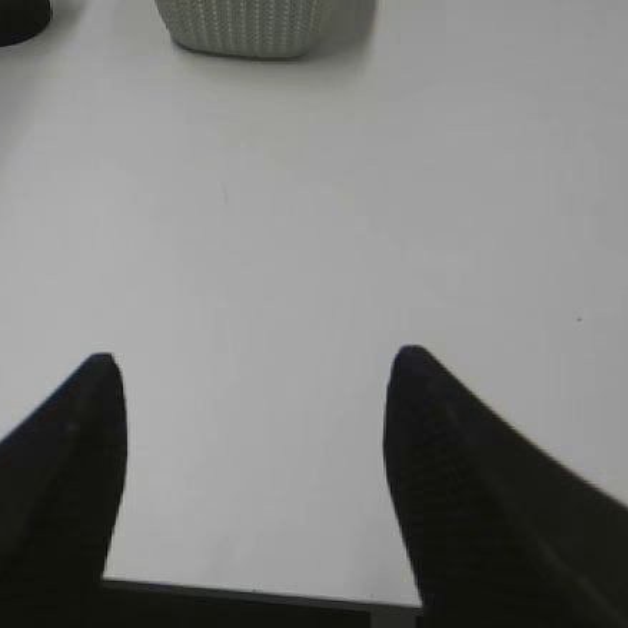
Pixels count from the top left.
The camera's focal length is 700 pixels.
(1) Does the basket at x=271, y=16 appear on the left or right relative to the tool tip?
Solution: Right.
(2) Up or down from the gripper's aim in the wrist cam: how far to the basket at x=271, y=16?
Solution: 24 millimeters up.
(3) Along the gripper's forward direction, how far do the fingertips have left to the basket at x=271, y=16?
Solution: About 421 millimeters.
